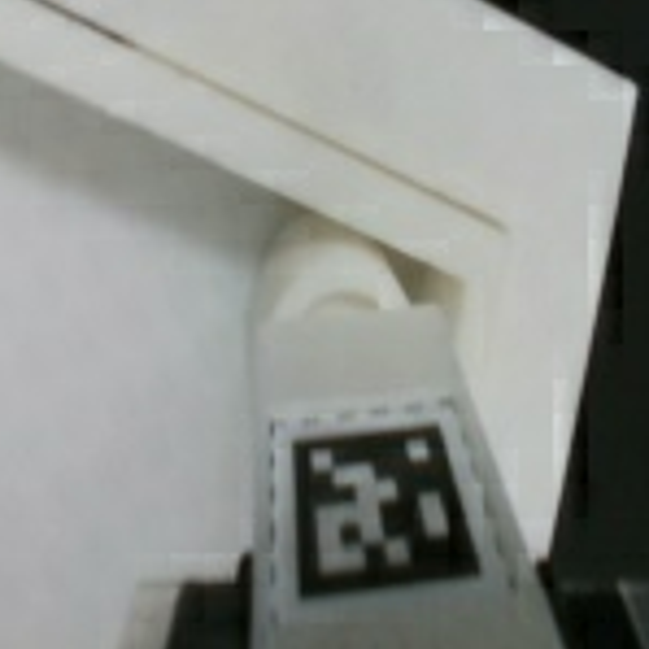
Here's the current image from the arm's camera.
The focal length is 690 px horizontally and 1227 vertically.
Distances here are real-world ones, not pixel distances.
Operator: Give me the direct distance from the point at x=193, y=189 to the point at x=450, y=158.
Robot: Approximately 5.4 centimeters.
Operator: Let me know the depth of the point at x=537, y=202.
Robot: Approximately 12.4 centimeters.
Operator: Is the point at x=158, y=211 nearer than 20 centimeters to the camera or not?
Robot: Yep.
